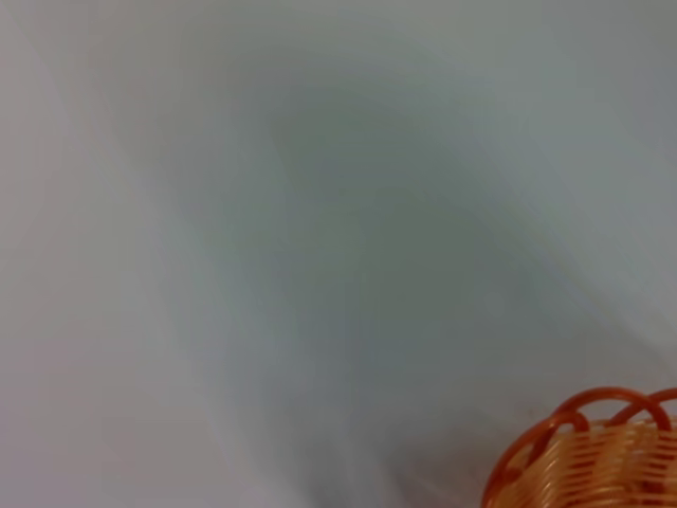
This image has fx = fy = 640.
The distance between the lens and the spot at pixel x=49, y=76 is 10.6 inches.
The scene depth at the spot at pixel x=424, y=52 is 11.5 inches.
Weighing the spot at pixel x=208, y=414 against the spot at pixel x=571, y=316 for camera distance, the nearer is the spot at pixel x=208, y=414.
The spot at pixel x=423, y=198 is at a depth of 10.5 inches.
